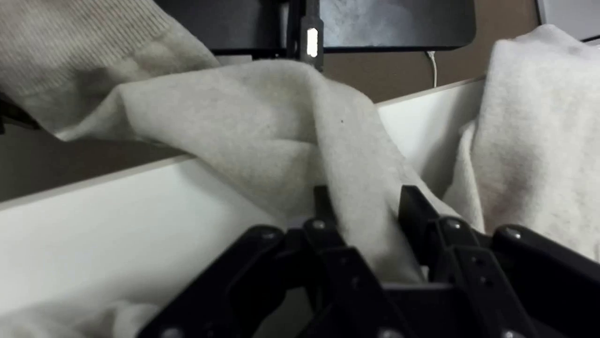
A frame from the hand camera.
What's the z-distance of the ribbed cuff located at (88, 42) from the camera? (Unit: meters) 0.172 meters or so.
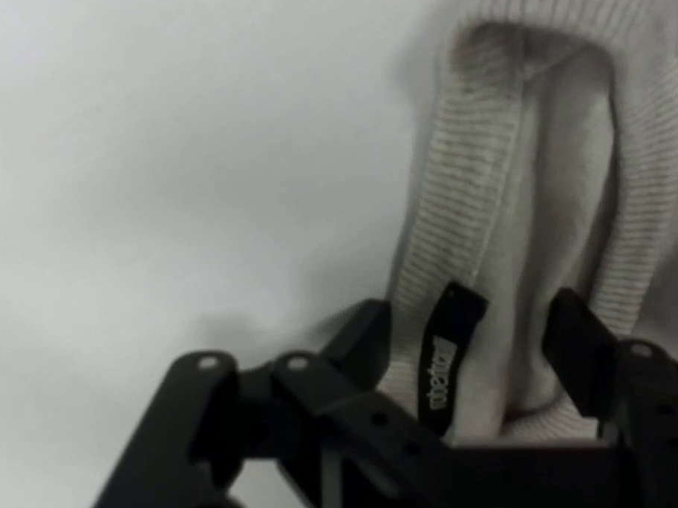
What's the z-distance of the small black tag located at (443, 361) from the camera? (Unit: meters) 0.148 meters or so.
